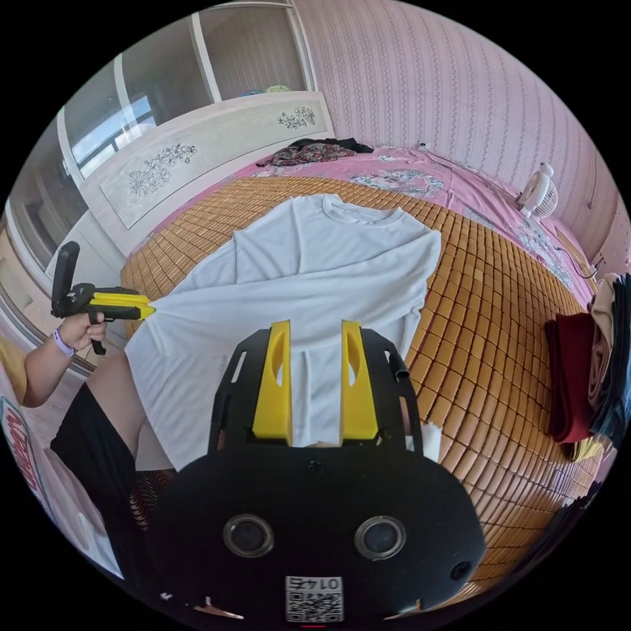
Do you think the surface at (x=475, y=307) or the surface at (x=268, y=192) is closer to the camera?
The surface at (x=475, y=307).
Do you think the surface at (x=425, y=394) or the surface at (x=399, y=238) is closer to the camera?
The surface at (x=425, y=394).
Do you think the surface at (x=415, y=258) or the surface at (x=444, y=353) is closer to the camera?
The surface at (x=444, y=353).
